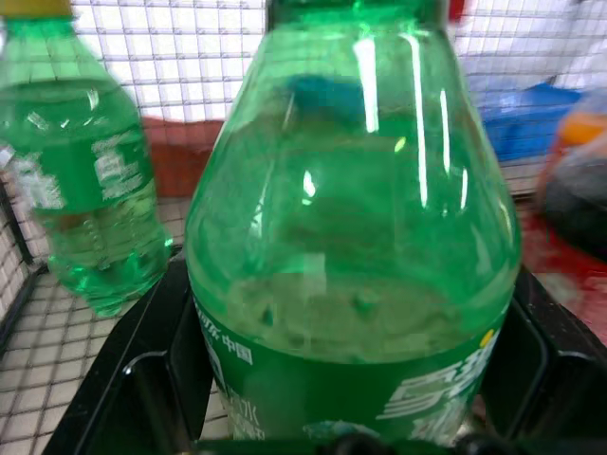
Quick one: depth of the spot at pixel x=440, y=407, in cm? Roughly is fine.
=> I'd say 6 centimeters.
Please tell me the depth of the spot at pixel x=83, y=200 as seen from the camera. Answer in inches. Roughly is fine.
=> 7 inches from the camera.
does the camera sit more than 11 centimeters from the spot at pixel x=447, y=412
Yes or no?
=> No.
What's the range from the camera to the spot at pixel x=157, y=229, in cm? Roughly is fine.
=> Looks like 21 centimeters.
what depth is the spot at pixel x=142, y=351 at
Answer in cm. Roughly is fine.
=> It's about 6 centimeters away.
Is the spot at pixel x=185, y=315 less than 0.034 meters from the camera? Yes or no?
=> No.
